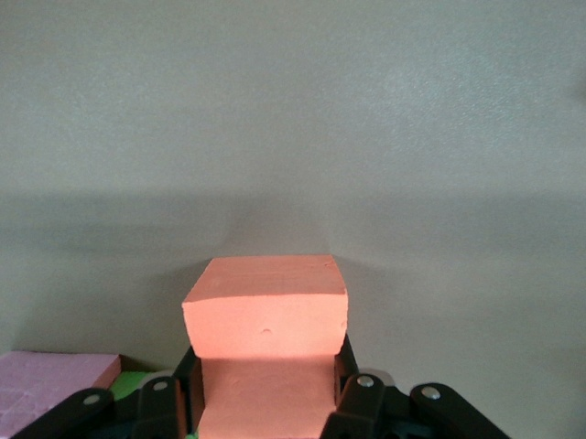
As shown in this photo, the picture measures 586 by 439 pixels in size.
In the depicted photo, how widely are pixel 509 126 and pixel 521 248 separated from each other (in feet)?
0.212

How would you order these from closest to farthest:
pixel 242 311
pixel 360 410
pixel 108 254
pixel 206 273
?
pixel 360 410, pixel 242 311, pixel 206 273, pixel 108 254

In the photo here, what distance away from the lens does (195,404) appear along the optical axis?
0.125 metres

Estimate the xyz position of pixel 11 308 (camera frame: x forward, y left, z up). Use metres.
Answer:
(0.193, 0.156, -0.048)

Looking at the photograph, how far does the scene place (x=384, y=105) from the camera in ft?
0.570

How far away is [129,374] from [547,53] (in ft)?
0.903

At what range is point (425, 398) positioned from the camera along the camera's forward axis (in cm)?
10.3

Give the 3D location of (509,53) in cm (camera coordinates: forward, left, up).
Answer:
(17.0, -10.4, 8.1)

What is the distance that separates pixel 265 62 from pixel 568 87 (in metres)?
0.149

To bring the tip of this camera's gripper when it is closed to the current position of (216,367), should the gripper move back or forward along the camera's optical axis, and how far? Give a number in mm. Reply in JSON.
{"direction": "back", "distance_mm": 32}

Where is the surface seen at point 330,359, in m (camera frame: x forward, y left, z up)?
(0.132, -0.013, -0.052)

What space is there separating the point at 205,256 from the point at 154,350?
0.215 feet

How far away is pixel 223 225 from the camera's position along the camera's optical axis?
17.8 cm

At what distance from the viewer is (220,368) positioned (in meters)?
0.131

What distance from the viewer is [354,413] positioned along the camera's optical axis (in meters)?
0.096

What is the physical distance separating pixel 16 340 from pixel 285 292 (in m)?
0.171

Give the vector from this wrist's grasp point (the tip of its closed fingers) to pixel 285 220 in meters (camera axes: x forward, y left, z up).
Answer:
(0.016, -0.006, 0.060)

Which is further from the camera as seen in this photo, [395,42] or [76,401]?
[395,42]

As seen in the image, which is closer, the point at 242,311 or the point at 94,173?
the point at 242,311

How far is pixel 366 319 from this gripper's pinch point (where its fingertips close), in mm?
59

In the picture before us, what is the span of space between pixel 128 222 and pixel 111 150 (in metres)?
0.037

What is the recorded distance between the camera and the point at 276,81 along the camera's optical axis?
170 millimetres

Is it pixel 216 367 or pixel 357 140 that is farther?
pixel 357 140

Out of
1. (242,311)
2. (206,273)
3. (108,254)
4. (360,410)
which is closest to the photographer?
(360,410)

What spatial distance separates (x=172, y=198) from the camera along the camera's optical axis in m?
0.176

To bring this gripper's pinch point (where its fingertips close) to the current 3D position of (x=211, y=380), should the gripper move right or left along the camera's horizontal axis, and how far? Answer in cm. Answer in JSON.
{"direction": "left", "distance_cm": 2.1}

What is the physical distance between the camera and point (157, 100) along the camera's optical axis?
0.561 ft
